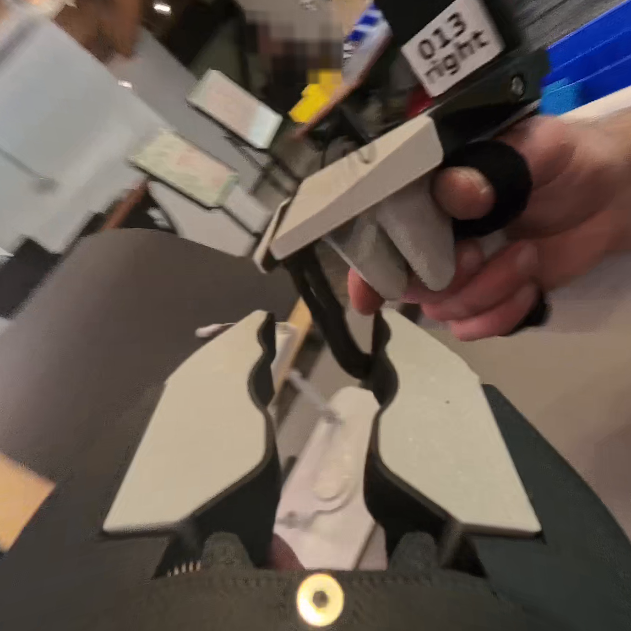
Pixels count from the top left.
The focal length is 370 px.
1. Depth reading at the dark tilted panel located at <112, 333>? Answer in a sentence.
Its depth is about 409 mm.
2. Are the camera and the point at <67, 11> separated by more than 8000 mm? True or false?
False.
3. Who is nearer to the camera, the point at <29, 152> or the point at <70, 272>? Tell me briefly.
The point at <70, 272>, I think.
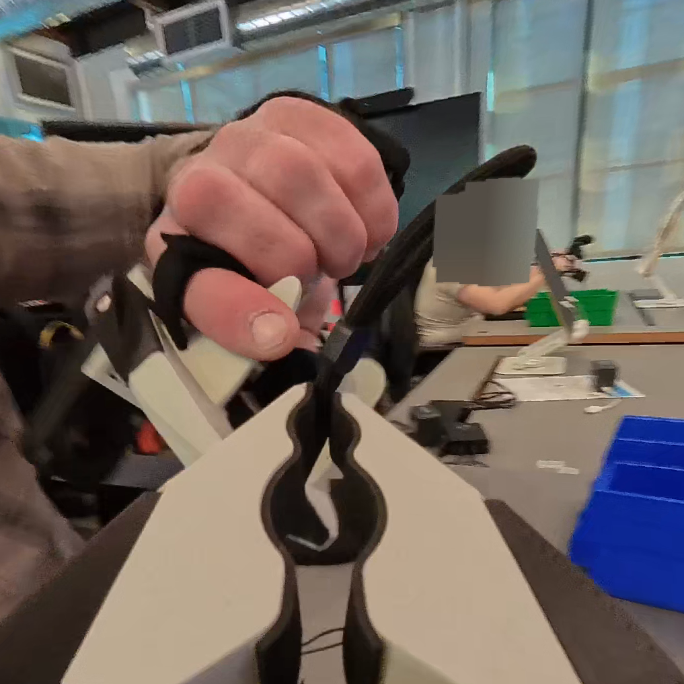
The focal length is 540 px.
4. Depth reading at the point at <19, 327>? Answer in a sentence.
Its depth is about 896 mm.
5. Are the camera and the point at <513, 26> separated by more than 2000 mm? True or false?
True.
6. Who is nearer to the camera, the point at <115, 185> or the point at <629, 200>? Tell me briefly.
The point at <115, 185>, I think.
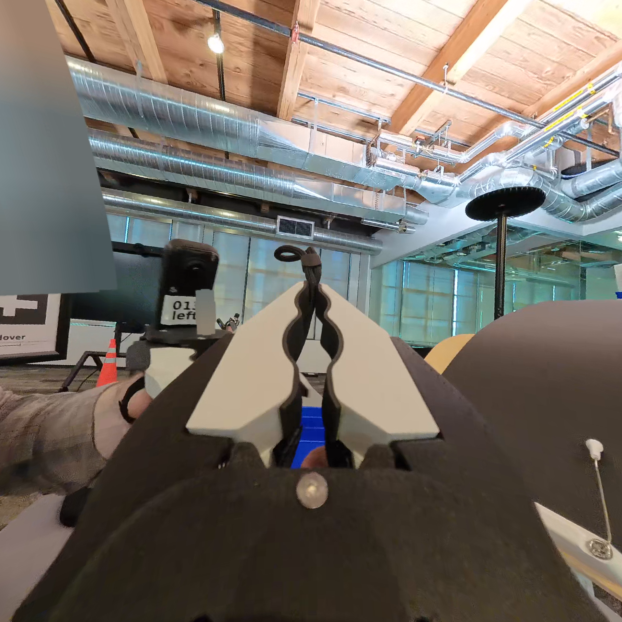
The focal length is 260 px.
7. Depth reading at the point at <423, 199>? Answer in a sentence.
Its depth is about 4247 mm.
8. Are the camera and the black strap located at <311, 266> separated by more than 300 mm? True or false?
False.
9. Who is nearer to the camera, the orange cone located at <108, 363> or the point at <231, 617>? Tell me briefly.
The point at <231, 617>, I think.
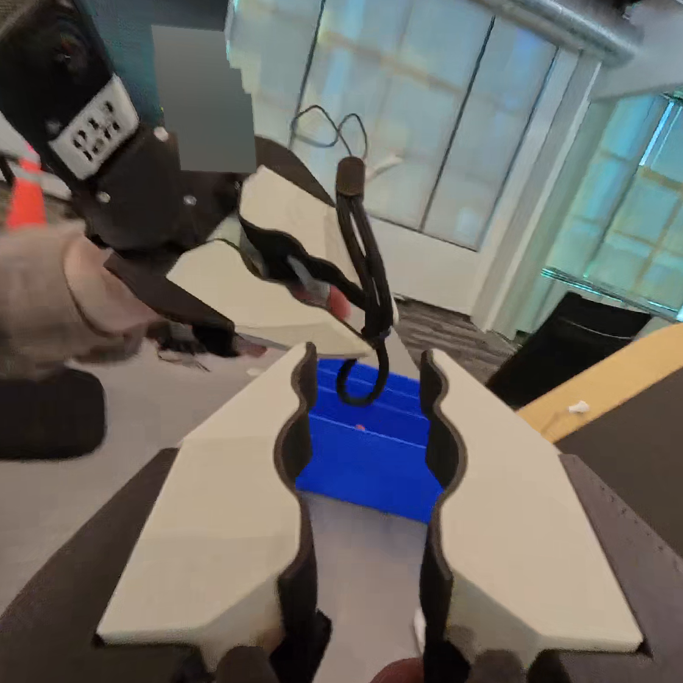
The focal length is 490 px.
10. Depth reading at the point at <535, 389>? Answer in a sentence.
Its depth is about 1400 mm.
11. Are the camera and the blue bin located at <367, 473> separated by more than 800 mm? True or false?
False.
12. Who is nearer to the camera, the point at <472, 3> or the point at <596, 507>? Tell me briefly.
The point at <596, 507>, I think.
